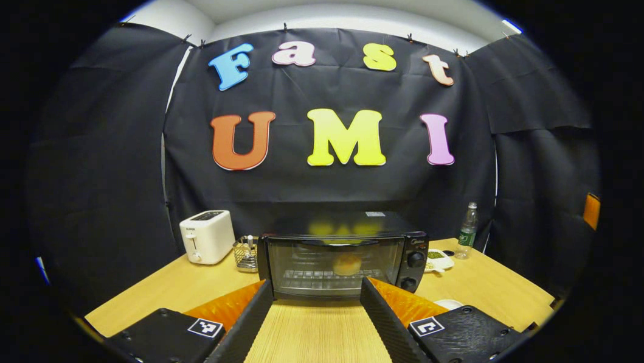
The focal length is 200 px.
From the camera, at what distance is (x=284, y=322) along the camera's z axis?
272 millimetres

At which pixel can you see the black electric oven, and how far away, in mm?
(336, 264), 337 mm

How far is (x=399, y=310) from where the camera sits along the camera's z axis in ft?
0.27

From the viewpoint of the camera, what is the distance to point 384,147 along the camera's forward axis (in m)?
0.81

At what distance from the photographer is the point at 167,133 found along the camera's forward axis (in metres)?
0.71

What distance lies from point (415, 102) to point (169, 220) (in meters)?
1.39

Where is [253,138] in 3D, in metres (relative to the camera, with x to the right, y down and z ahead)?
(-0.298, -0.218, 0.797)

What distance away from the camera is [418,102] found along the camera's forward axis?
0.83m

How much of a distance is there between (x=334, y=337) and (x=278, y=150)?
2.487 ft

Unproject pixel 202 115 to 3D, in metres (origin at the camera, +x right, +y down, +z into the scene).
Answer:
(-0.579, -0.385, 0.776)

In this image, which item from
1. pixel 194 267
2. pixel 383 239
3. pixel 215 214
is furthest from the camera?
pixel 215 214

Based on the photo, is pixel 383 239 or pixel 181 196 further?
pixel 181 196

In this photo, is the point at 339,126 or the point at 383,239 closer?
the point at 383,239

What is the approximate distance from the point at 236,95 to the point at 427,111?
94.1cm

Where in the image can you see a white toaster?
(207,236)

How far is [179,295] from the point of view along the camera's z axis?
28.5cm

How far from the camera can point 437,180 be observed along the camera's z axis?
80.4cm

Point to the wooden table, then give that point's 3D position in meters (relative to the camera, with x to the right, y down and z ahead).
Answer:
(175, 285), at (-0.382, 0.292, 0.322)

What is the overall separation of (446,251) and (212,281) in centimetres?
75.1

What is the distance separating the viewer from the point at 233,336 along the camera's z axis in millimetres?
54

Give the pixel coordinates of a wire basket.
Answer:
[245, 253]
